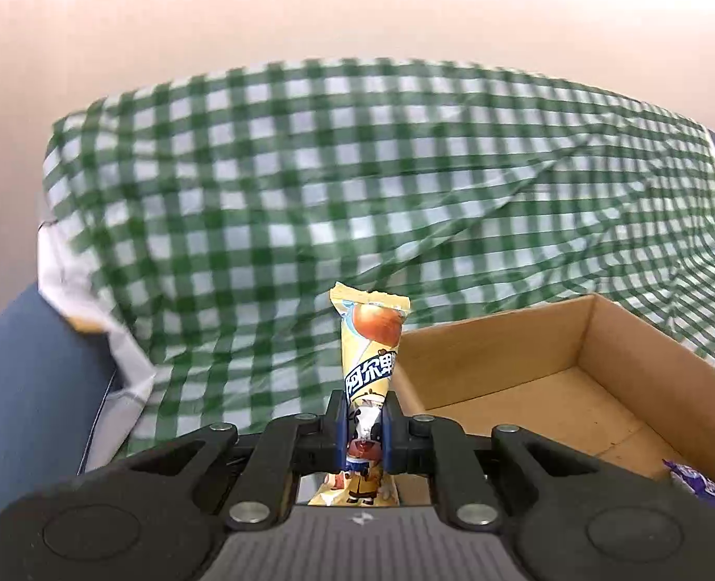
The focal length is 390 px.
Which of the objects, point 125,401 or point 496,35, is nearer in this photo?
point 125,401

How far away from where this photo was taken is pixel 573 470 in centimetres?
6.9

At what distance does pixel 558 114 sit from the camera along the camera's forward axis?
0.646m

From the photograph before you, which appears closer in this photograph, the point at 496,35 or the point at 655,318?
the point at 655,318

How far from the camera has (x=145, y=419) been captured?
15.69 inches

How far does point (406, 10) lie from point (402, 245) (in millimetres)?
499

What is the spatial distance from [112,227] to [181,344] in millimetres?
204

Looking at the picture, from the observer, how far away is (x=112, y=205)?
45.1 cm

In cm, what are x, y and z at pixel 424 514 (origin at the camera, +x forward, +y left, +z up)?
(5.9, -1.2, -3.9)

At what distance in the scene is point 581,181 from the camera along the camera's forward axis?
0.666m

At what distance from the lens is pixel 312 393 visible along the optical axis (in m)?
0.459

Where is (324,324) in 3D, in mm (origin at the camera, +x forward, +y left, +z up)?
(577, 49, -50)

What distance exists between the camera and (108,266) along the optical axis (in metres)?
0.448

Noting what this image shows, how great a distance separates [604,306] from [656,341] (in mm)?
84

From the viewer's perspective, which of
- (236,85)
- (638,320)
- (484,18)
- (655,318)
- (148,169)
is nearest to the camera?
(638,320)

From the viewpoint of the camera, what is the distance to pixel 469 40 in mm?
671

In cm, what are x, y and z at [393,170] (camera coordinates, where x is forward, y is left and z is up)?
(58.4, -5.6, 18.8)

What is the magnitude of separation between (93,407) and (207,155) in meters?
0.378

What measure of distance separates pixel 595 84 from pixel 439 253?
70.3 centimetres

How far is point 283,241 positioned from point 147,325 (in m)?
0.237

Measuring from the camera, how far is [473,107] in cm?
60.3

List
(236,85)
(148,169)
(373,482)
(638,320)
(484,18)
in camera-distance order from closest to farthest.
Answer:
(373,482), (638,320), (148,169), (236,85), (484,18)

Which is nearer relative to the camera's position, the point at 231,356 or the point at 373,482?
the point at 373,482
